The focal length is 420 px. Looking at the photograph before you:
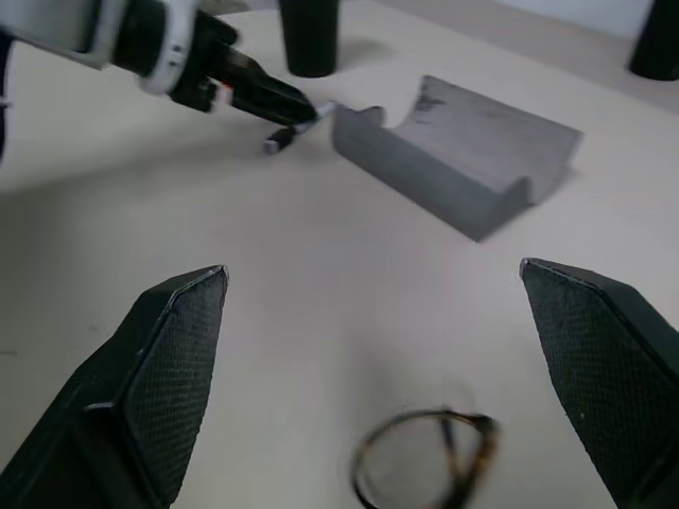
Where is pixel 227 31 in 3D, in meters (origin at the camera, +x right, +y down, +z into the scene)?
(-0.075, -0.151, 0.286)

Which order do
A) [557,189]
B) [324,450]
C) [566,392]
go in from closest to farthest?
[566,392], [324,450], [557,189]

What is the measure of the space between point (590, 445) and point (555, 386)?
0.046 feet

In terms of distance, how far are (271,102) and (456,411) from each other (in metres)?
0.24

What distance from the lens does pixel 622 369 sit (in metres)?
0.07

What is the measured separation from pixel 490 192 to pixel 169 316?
8.86 inches

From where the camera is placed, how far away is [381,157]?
308 mm

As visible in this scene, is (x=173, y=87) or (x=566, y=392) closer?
(x=566, y=392)

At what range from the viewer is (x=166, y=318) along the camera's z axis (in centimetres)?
6.8

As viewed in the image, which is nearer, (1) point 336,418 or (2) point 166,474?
(2) point 166,474

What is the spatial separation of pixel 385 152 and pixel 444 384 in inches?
6.89

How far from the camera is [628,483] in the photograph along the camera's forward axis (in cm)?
6.5

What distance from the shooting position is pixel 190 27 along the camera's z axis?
0.852 ft

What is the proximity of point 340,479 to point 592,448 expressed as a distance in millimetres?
110

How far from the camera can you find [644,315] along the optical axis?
6.6 centimetres

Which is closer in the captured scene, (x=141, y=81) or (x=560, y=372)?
(x=560, y=372)

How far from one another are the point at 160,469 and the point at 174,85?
26.5 cm

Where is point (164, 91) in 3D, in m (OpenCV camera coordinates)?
(-0.113, -0.105, 0.274)

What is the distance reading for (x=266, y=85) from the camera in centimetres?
30.0

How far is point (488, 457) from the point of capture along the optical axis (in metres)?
0.16

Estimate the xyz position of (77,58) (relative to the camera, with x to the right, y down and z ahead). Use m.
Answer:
(-0.152, -0.113, 0.243)

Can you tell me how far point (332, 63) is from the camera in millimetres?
475

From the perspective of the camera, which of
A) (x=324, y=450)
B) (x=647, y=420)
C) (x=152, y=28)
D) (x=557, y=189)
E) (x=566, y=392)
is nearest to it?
(x=647, y=420)
